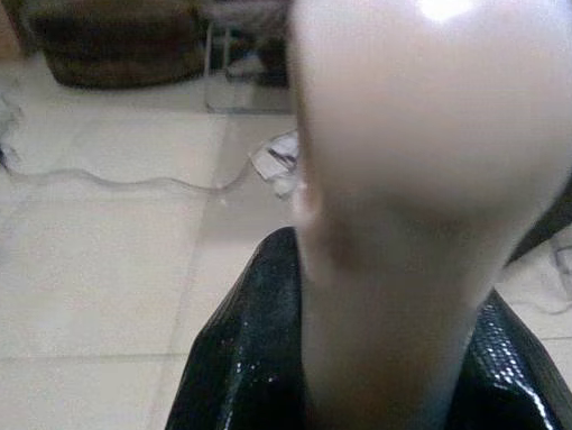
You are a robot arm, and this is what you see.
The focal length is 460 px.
How far away does pixel <393, 97> sit from the point where this was shot in centimeters? Tell me briefly. -> From the viewpoint of this photo, pixel <393, 97> is 5.0 centimeters away.
Depth to pixel <296, 303>, please. I need it in centimeters. Tell me briefly. -> The range from the camera to pixel <296, 303> is 6.2 centimeters.
Check whether the distance from the camera to pixel <361, 200> exceeds 10 centimeters. -> no
Of pixel <376, 197> and pixel <86, 338>, which has the smaller depth? Tell me briefly. -> Weighing pixel <376, 197> against pixel <86, 338> for camera distance, the nearer is pixel <376, 197>.
Where along the depth axis is pixel <418, 140>, counting from the camera in centimeters? Tell me briefly. -> Looking through the camera, pixel <418, 140> is about 5.1 centimeters away.
How far is pixel <320, 414> from me, looking through this camera in centimeters? Tell me briefly. -> Pixel <320, 414> appears at a camera distance of 6.1 centimeters.
